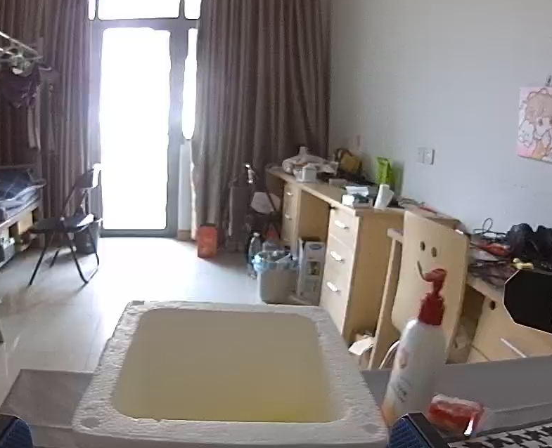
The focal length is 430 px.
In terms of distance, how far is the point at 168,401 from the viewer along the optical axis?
0.343 m

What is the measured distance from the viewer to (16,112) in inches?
123.93

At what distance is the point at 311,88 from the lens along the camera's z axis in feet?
12.348

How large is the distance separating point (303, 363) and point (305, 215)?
2.398 meters

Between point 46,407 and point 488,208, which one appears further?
point 488,208

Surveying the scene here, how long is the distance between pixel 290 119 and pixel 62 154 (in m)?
1.995

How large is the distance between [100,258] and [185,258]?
67.2 cm

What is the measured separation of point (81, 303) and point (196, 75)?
7.162 feet

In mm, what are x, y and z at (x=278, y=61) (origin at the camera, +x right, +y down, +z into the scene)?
(55, -1446, 3665)

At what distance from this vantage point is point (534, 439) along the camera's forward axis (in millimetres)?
430

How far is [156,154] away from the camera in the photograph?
146.95 inches

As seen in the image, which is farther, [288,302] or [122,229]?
[122,229]

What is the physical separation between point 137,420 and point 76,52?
3.746 metres

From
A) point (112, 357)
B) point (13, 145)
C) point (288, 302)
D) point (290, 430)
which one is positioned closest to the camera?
point (290, 430)

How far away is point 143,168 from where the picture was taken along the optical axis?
3.727m

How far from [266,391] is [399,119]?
253.8cm

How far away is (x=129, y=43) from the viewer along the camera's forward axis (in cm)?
348.0

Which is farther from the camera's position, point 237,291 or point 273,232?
point 273,232

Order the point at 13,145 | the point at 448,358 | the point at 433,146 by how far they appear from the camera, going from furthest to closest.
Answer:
the point at 13,145 → the point at 433,146 → the point at 448,358

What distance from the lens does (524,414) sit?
0.482 meters

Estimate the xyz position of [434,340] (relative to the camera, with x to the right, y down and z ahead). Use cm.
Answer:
(15.7, 10.7, 39.3)

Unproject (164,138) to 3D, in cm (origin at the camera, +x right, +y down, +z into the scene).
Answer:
(-96.8, -77.7, 372.3)

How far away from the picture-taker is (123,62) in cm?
349.7
